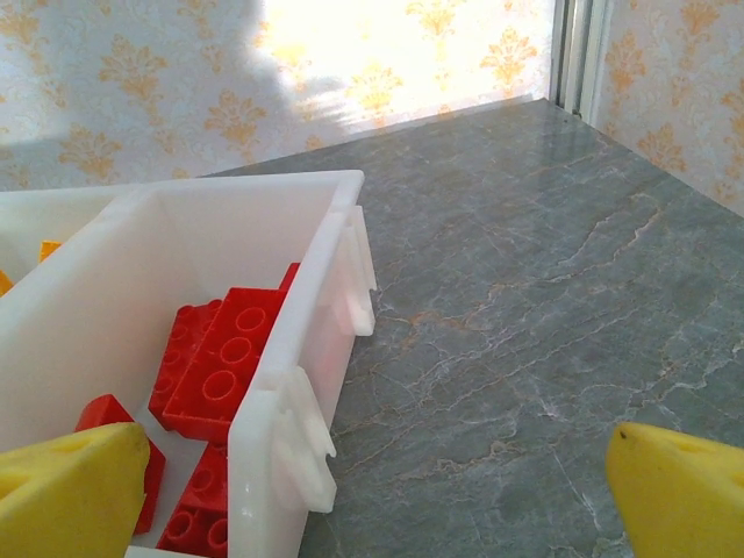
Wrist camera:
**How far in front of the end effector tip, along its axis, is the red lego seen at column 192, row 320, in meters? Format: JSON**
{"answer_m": 0.118}

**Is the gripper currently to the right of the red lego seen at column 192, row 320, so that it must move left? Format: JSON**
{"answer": true}

